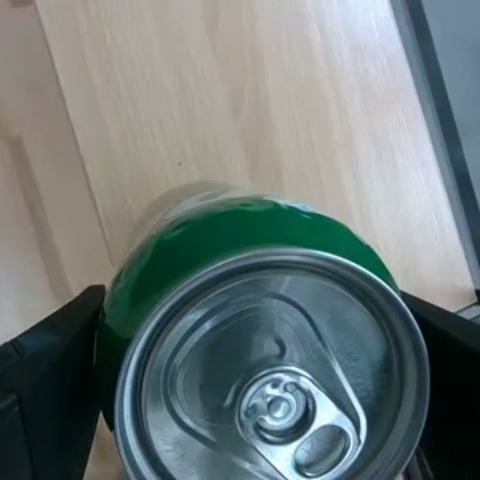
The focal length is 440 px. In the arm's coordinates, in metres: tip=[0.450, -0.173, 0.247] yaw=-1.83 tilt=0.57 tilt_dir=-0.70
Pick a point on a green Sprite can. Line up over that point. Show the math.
Green Sprite can: pixel (268, 374)
Where the gripper would land: (259, 308)
Gap right in the picture ≈ -0.013 m (as if seen from straight overhead; perspective puts the point's pixel right of the landing spot)
Gap up in the picture ≈ -0.009 m
Picture right, in the arm's axes = (cos(yaw), sin(yaw)) = (cos(-1.83), sin(-1.83)) = (-0.256, -0.967)
Picture up, in the arm's axes = (-sin(yaw), cos(yaw)) = (0.967, -0.256)
Move = gap right × picture right + gap up × picture up = -0.013 × (-0.256, -0.967) + (-0.009) × (0.967, -0.256) = (-0.005, 0.015) m
Goal = tip + move = (0.450, -0.173) + (-0.005, 0.015) = (0.445, -0.158) m
Distance to move = √((-0.005)² + 0.015²) = 0.016 m
Lined up before moving (within 0.02 m)? 0.016 < 0.02, so yes
